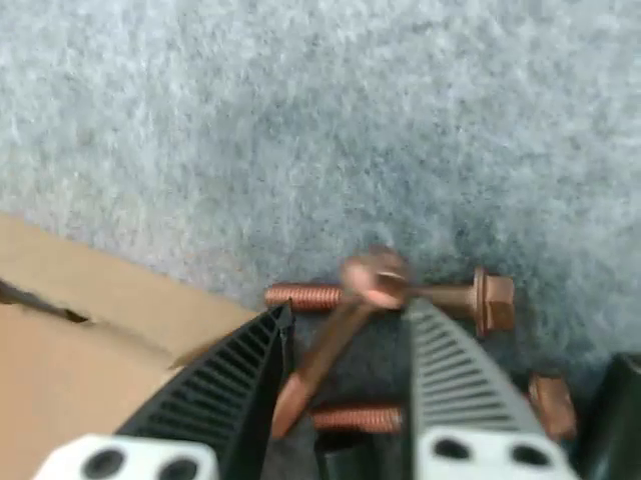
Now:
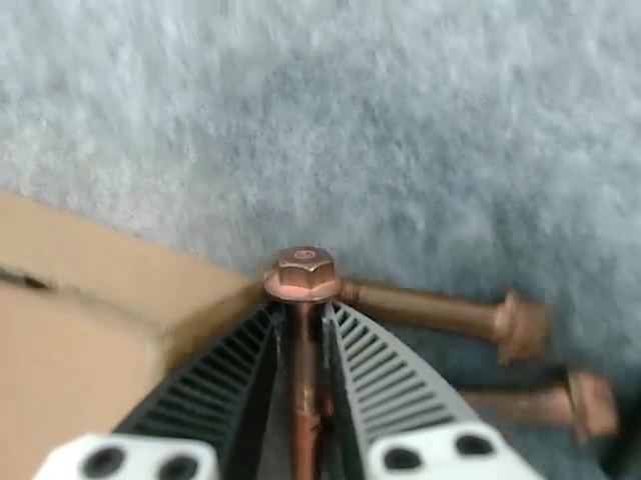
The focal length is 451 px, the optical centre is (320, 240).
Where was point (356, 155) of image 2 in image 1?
[331, 184]
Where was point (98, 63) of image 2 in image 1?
[119, 123]
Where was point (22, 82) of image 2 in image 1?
[59, 142]
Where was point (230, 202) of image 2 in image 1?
[229, 232]
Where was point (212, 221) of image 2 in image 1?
[215, 250]
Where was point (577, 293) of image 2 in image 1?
[537, 297]
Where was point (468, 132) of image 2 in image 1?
[425, 158]
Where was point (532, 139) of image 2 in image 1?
[481, 160]
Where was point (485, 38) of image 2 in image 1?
[432, 77]
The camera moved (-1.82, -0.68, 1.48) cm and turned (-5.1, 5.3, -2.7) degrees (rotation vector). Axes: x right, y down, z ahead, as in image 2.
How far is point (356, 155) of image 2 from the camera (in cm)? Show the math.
In image 1: (331, 184)
Lens distortion: small
Without the rotation = (331, 184) rotated by (5.1, -5.3, 2.7) degrees = (293, 142)
Parallax in x = 293 − 356 = -63 px
Pixels from centre = 293 − 320 = -27 px
Depth = (focal length × move right − pixels from centre × move ahead) / parallax = (451 × (-1.82) − (-27) × 1.48) / (-63) = (-820.82 − (-39.96)) / (-63) = -780.86 / (-63) = 12.4 cm
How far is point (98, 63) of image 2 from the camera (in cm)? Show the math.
In image 1: (119, 123)
Lens distortion: small
Without the rotation = (119, 123) rotated by (5.1, -5.3, 2.7) degrees = (67, 61)
Parallax in x = 67 − 98 = -31 px
Pixels from centre = 67 − 320 = -253 px
Depth = (focal length × move right − pixels from centre × move ahead) / parallax = (451 × (-1.82) − (-253) × 1.48) / (-31) = (-820.82 − (-374.44)) / (-31) = -446.38 / (-31) = 14.4 cm
